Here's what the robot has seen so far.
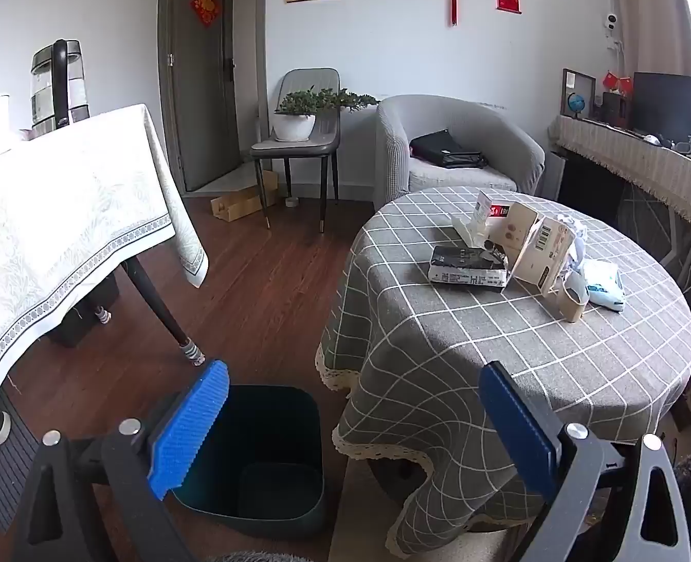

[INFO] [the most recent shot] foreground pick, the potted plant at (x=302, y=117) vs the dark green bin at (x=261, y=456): The dark green bin
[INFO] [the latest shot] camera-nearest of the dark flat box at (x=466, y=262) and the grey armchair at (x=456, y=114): The dark flat box
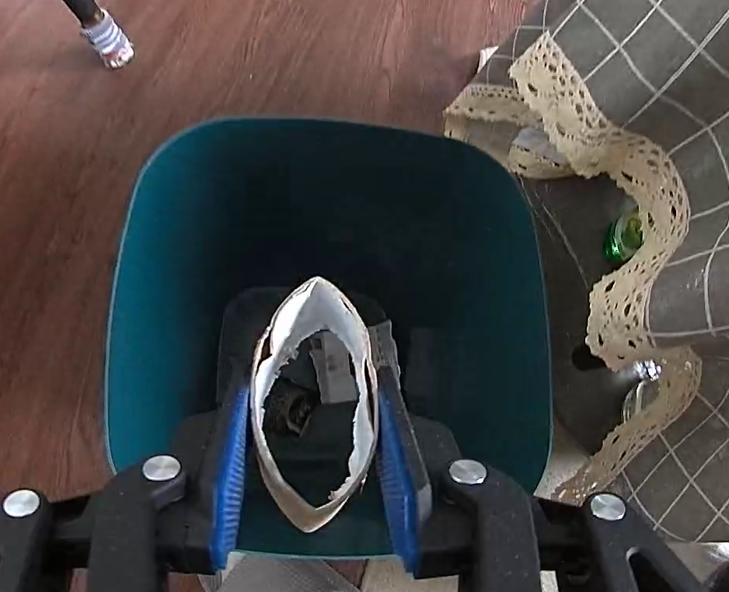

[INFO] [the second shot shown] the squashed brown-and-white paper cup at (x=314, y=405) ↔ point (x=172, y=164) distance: 29.4 centimetres
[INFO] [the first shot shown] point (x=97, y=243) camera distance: 43.0 centimetres
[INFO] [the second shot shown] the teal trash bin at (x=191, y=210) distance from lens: 28.7 centimetres
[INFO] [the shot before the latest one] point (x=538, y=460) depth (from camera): 6.2 centimetres
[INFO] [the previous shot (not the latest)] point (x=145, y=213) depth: 51.2 centimetres
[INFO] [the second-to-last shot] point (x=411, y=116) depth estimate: 142.5 centimetres
